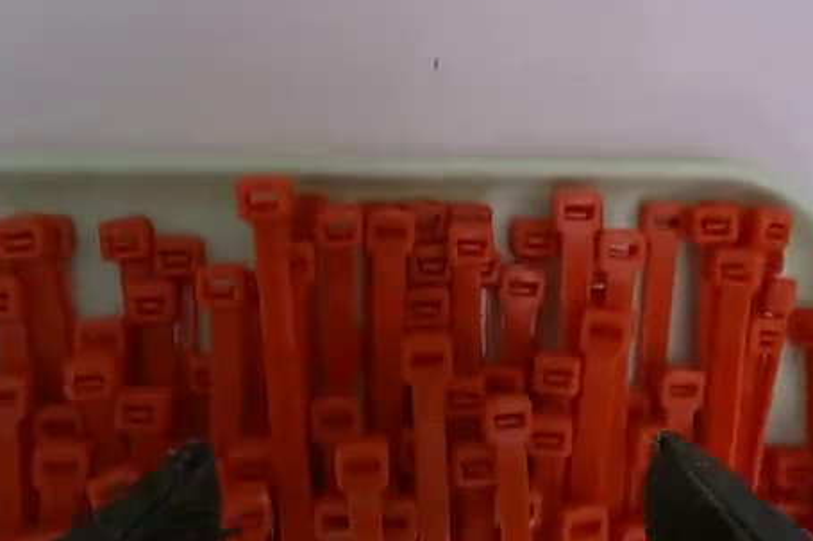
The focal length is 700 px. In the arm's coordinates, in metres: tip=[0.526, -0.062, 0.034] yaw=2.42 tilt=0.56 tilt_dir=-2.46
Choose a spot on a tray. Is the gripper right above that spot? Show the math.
Tray: pixel (77, 188)
Going straight down, the gripper lands at: (412, 422)
Gap right in the image ~ -0.066 m
Gap up in the image ~ 0.045 m
Image right, in the arm's axes = (cos(yaw), sin(yaw)) = (cos(2.42), sin(2.42)) = (-0.751, 0.661)
Image up, in the arm's axes = (-sin(yaw), cos(yaw)) = (-0.661, -0.751)
Move = gap right * image right + gap up * image up = -0.066 * (-0.751, 0.661) + 0.045 * (-0.661, -0.751) = (0.020, -0.077) m
New position = tip + move = (0.526, -0.062) + (0.020, -0.077) = (0.546, -0.139) m
Length of the move = sqrt(0.020**2 + (-0.077)**2) = 0.080 m
Lined up (within 0.02 m)? 0.080 >= 0.02, so no
